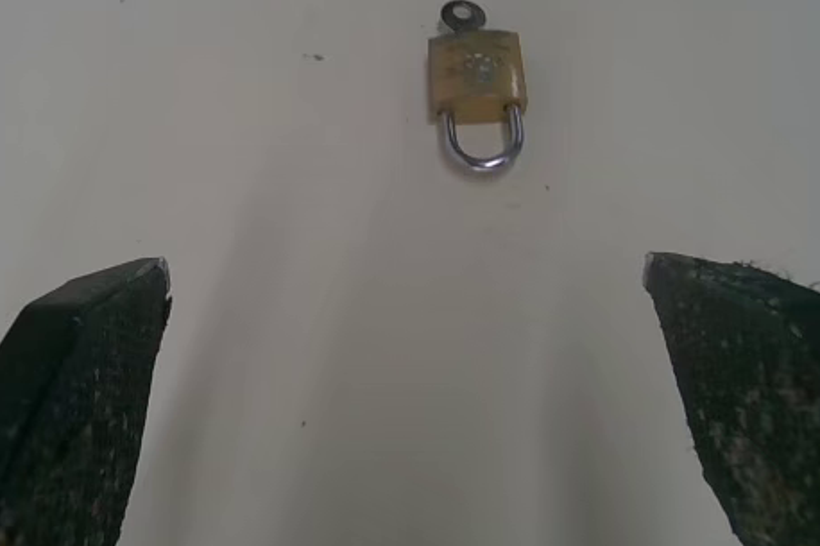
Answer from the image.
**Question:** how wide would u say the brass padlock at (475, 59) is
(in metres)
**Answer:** 0.022 m.

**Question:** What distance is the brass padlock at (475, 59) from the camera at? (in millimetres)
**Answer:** 175 mm.

